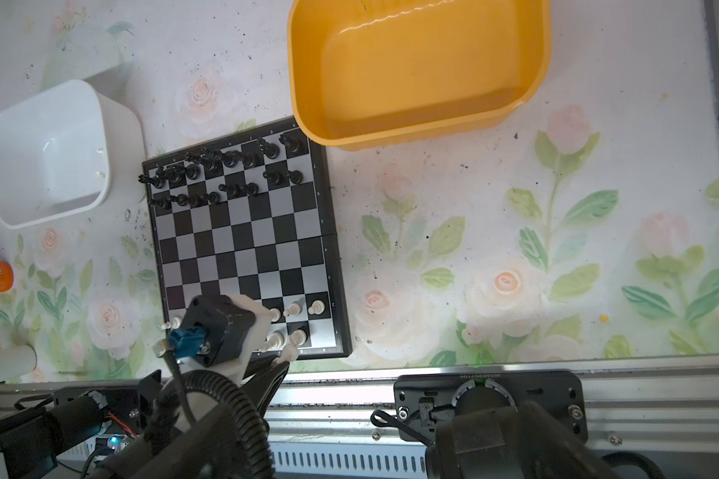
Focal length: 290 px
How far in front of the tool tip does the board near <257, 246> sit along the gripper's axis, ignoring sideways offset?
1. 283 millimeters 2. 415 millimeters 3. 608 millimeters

1.

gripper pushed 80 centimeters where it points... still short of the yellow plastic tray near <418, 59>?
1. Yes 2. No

2.

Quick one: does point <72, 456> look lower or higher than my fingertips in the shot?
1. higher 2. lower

2.

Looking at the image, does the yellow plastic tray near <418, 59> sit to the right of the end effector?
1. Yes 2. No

1.

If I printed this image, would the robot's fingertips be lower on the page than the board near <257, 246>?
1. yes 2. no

1.

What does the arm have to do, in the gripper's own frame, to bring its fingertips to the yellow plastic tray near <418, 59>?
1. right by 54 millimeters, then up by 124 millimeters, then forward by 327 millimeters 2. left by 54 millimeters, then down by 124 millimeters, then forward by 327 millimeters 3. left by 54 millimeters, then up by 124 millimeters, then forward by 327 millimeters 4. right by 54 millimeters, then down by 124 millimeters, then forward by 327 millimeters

1.

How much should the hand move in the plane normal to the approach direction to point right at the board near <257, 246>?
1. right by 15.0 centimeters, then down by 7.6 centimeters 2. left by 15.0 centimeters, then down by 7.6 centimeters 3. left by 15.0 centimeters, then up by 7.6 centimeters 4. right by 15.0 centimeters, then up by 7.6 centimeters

2.

